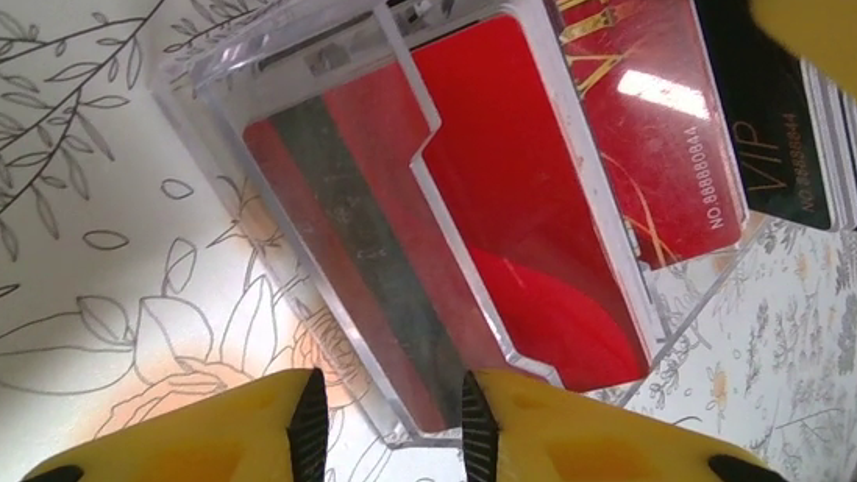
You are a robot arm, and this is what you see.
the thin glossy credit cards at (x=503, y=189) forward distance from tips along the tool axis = 3.2cm.
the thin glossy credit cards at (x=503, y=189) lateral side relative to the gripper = Right.
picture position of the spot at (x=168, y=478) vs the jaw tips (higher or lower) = Lower.
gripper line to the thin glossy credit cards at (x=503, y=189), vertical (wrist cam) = 2.0cm up.
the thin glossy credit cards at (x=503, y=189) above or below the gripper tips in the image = Above.
